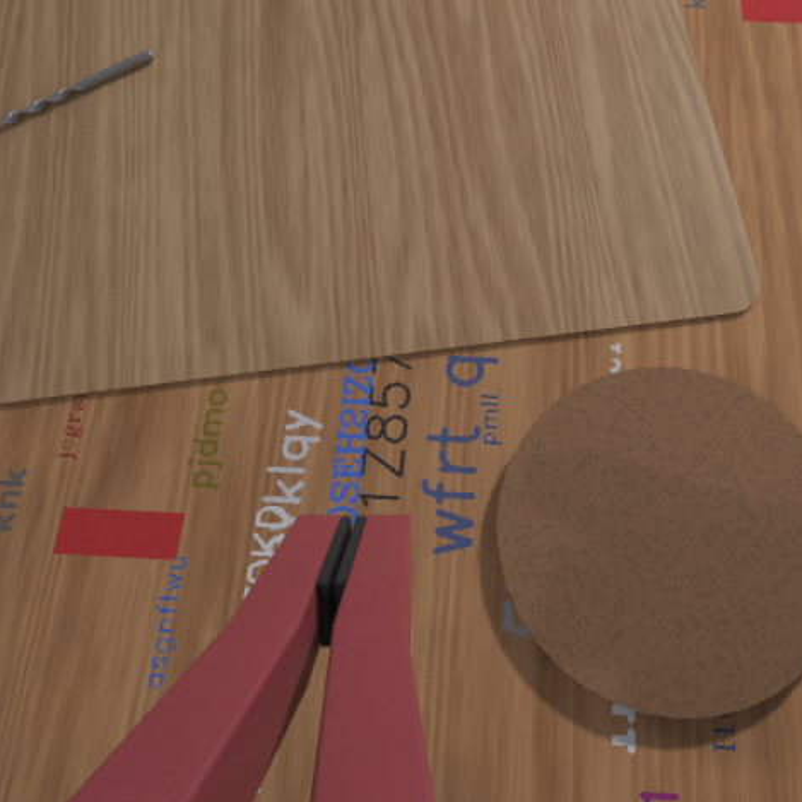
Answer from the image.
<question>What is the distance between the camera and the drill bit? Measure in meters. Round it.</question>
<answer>Roughly 0.23 meters</answer>
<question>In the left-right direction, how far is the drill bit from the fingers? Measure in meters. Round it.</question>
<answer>0.11 meters to the left</answer>
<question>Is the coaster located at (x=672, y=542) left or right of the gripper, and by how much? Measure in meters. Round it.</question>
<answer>0.07 meters to the right</answer>
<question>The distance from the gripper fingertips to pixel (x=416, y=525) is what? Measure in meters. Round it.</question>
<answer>Roughly 0.07 meters</answer>
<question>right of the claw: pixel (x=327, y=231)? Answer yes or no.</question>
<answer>No</answer>
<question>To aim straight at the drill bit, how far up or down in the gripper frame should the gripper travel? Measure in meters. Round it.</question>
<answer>0.08 meters up</answer>
